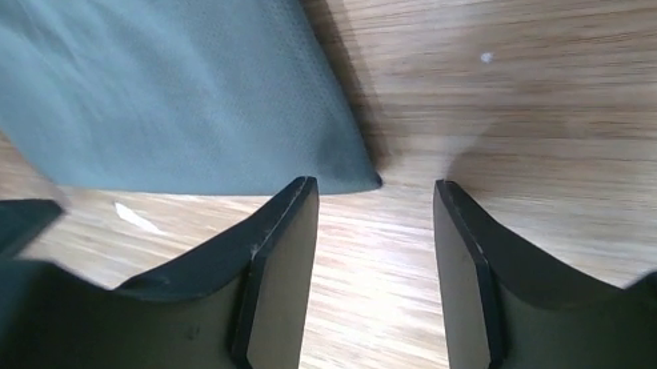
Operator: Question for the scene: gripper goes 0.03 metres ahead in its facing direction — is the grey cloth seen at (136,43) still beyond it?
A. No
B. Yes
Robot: B
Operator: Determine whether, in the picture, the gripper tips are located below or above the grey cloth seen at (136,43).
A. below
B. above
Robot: A
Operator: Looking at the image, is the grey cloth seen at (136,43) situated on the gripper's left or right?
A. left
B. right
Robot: A
